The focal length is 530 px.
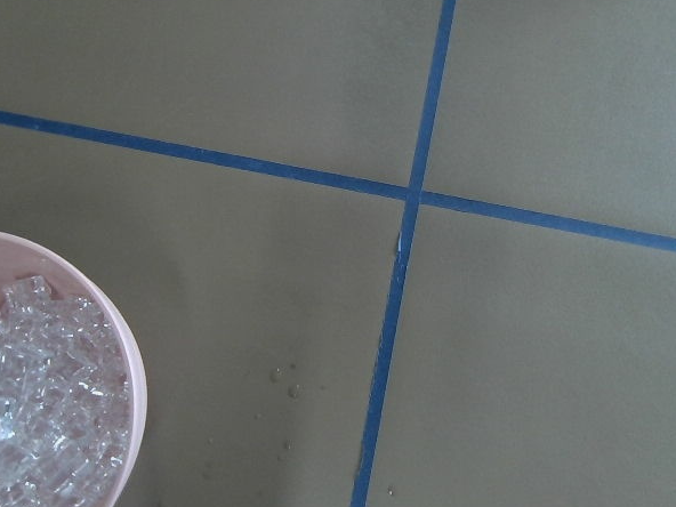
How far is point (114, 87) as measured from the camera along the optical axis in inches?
16.06

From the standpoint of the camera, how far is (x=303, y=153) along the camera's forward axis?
1.311 ft

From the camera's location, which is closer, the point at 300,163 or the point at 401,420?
the point at 401,420

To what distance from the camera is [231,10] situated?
41.8 cm

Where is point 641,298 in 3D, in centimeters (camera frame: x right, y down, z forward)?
(22.1, 3.3, 38.3)

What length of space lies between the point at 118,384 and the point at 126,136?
0.605 feet

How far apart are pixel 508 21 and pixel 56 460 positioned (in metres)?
0.443

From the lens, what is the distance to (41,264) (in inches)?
13.17

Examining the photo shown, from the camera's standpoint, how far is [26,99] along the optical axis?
0.406m

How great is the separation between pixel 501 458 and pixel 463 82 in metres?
0.279

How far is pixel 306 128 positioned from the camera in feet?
1.321

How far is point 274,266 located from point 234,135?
10.6cm

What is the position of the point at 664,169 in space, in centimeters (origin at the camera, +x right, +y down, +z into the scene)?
(24.7, -6.4, 39.8)

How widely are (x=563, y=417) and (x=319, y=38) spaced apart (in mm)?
336

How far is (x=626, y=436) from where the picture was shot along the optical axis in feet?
1.209

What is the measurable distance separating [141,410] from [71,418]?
5.6cm

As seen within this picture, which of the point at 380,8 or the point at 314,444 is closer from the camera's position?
the point at 314,444

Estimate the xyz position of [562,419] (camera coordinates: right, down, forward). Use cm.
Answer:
(15.8, 11.7, 37.0)

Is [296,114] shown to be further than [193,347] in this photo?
Yes

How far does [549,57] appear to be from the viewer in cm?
41.2

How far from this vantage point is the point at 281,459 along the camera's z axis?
366mm
